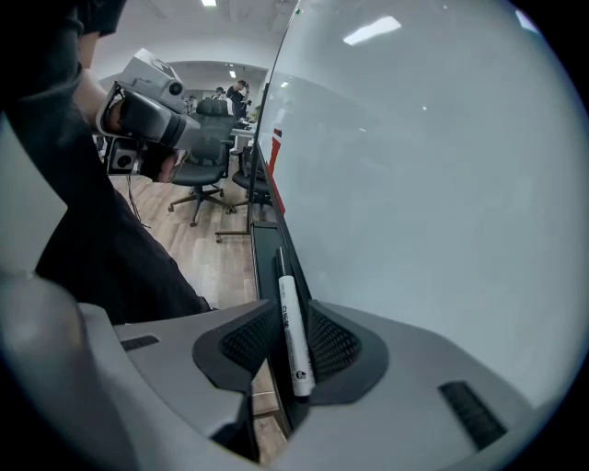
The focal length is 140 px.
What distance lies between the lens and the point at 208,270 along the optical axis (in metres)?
0.880

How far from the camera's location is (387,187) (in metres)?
0.063

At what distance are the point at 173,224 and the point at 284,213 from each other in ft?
4.513

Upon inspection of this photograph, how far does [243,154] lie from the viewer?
43.80 inches

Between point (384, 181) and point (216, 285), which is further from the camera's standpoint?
point (216, 285)

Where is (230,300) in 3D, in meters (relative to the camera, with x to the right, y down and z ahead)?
(-0.416, 0.434, 0.798)

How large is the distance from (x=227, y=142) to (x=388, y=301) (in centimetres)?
135.3

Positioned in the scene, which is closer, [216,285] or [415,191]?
[415,191]

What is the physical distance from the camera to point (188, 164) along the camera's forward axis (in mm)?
1002

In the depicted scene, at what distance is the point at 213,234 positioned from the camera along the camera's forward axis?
1.093m

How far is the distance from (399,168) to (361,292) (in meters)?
0.073

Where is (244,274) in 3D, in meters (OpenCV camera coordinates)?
(-0.364, 0.297, 0.940)

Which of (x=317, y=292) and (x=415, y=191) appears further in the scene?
(x=317, y=292)

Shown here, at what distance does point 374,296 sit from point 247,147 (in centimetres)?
141.4

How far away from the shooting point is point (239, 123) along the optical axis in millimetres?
1277

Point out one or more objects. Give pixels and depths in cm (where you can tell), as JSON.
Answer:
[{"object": "whiteboard marker", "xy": [292, 340], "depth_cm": 10.0}, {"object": "narrow tray", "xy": [267, 241]}, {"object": "floor", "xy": [215, 262], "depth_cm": 93.7}]

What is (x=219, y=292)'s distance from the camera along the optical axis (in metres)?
0.811

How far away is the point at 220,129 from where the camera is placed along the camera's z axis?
3.305 ft
